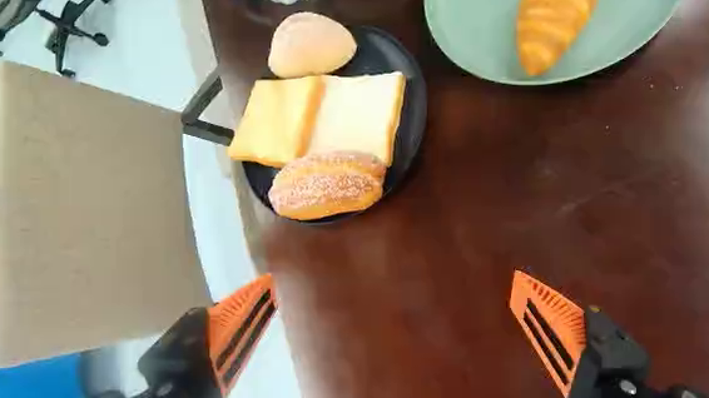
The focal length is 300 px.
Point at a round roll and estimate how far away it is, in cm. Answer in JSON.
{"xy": [312, 46], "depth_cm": 34.9}
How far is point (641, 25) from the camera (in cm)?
27.8
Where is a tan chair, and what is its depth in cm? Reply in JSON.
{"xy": [87, 209], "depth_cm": 45.9}
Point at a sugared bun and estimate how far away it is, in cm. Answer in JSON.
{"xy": [328, 189], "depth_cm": 28.7}
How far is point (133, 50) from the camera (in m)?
1.760
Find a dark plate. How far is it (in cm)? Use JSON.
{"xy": [415, 114], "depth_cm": 33.7}
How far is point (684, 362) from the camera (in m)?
0.239
